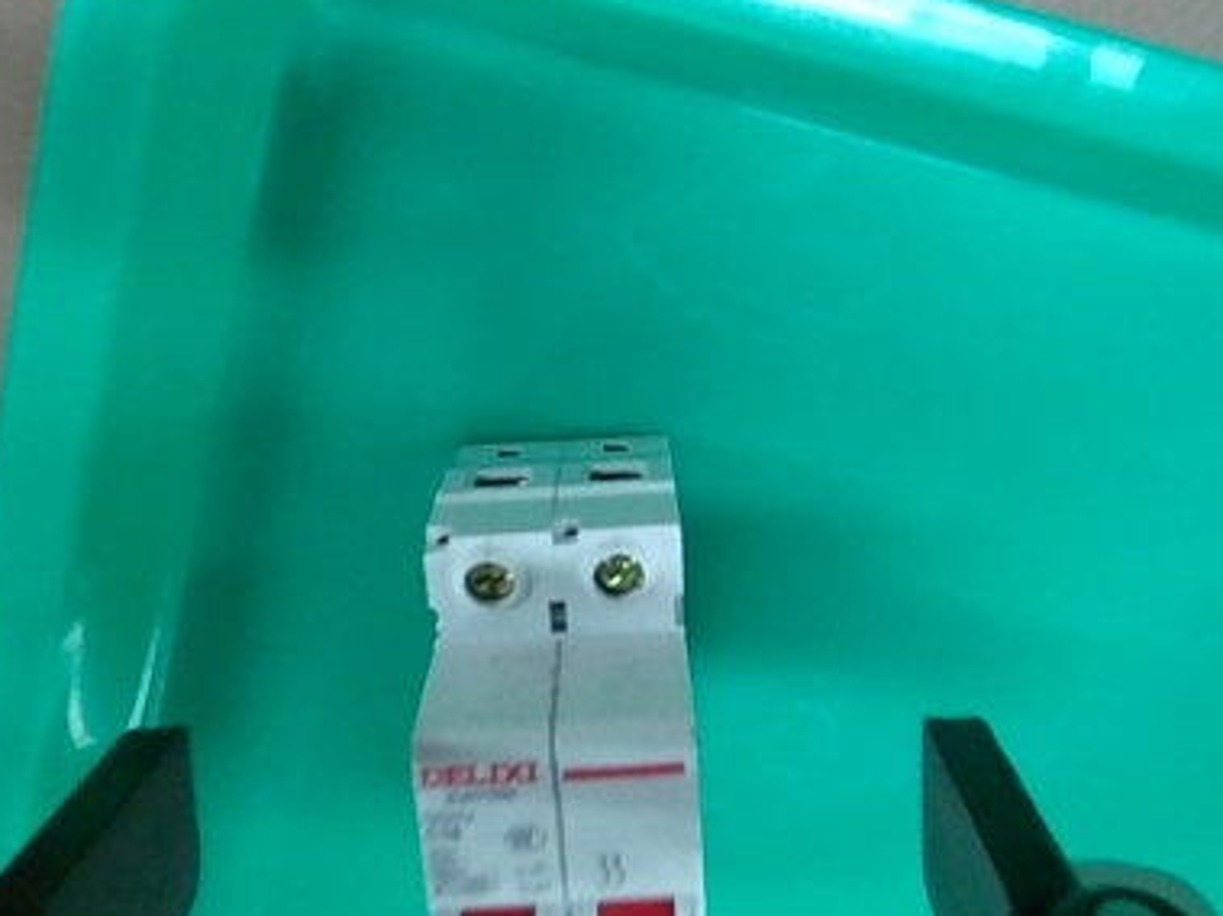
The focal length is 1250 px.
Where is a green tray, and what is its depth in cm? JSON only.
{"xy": [1056, 485], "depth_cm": 21.5}
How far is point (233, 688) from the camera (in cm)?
22.1
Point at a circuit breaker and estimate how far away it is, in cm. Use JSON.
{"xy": [559, 759], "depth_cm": 15.4}
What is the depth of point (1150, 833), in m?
0.232
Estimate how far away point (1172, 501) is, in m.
0.217
